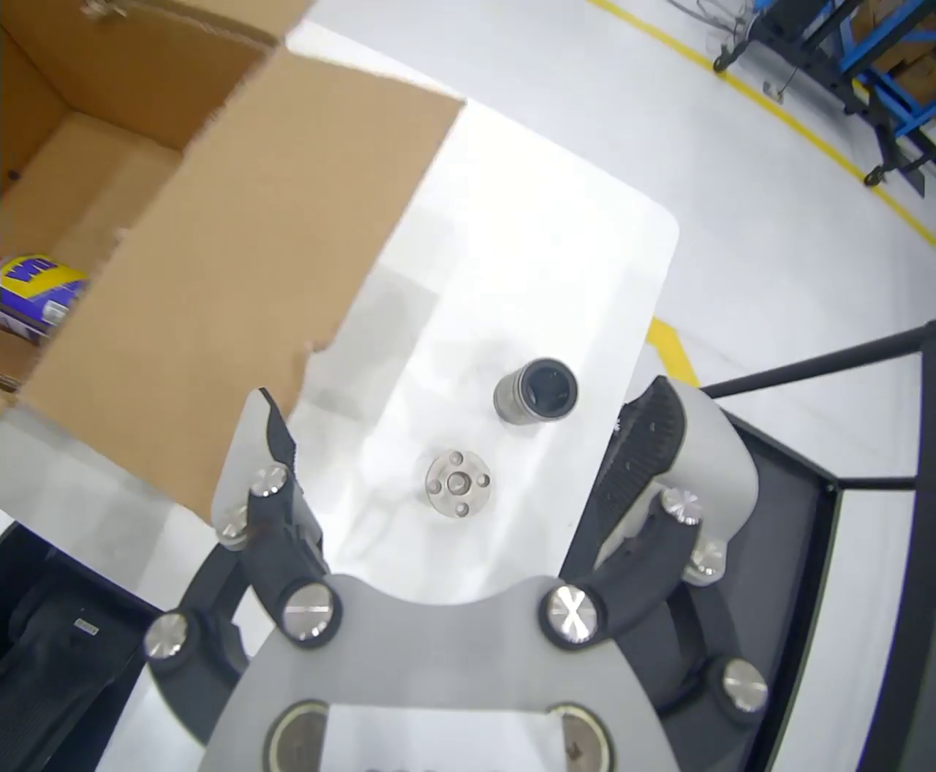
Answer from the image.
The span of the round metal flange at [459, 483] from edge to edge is 0.056 m.
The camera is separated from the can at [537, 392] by 0.278 m.
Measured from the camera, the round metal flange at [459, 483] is 0.296 m away.
